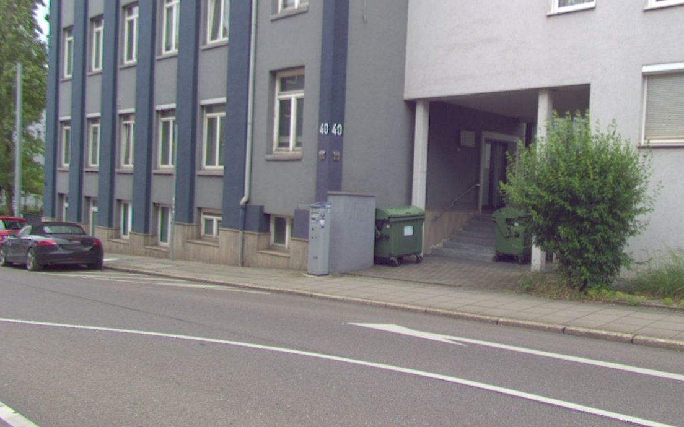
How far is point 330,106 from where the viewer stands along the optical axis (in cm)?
1508

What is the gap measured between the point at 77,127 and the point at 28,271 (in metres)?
10.2

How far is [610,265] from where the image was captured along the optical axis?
33.7ft

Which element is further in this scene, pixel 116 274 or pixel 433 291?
pixel 116 274

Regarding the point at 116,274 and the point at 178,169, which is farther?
the point at 178,169

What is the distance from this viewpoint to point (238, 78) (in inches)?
709

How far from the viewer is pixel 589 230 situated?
33.0 ft

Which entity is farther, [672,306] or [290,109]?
[290,109]

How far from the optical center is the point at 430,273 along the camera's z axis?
14.4 metres

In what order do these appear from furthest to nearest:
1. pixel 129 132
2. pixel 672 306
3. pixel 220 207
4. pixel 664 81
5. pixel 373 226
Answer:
pixel 129 132, pixel 220 207, pixel 373 226, pixel 664 81, pixel 672 306

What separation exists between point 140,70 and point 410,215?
40.4ft

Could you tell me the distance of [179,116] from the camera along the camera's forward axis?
67.0 ft

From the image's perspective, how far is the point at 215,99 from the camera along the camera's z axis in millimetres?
19282

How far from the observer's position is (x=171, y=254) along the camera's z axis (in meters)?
20.4

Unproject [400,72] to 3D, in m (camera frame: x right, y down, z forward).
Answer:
(1.62, -3.75, 16.75)

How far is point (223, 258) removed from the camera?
1850 cm

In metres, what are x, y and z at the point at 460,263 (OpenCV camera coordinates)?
(3.14, 1.29, 16.09)

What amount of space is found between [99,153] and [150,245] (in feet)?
16.9

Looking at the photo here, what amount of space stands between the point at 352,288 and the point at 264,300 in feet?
6.09

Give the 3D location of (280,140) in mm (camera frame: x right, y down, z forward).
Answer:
(-1645, -1986, 17454)

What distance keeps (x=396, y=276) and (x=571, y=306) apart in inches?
195

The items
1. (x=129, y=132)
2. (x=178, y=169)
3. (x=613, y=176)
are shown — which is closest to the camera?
(x=613, y=176)

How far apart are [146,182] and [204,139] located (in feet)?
11.4
